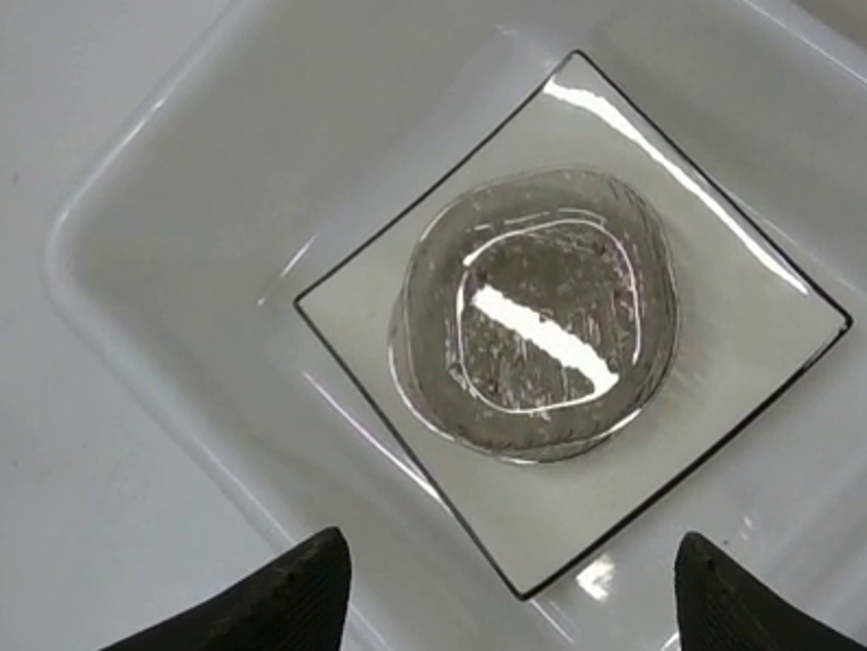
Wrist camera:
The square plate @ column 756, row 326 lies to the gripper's right.
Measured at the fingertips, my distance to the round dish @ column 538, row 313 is 31.5 centimetres.
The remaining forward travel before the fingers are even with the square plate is 24.3 centimetres.
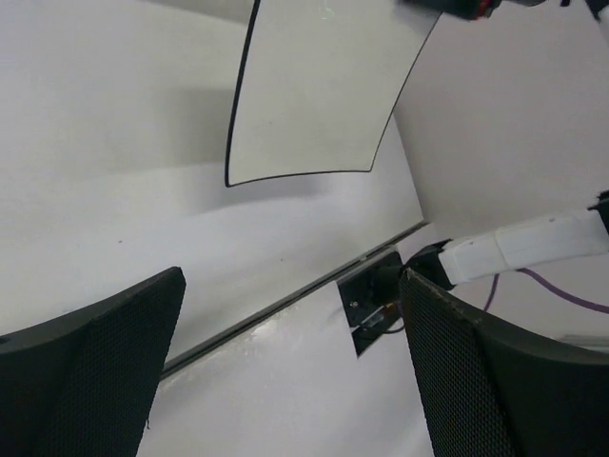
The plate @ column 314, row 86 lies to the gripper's right.
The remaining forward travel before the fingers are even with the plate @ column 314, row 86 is 25.1 centimetres.
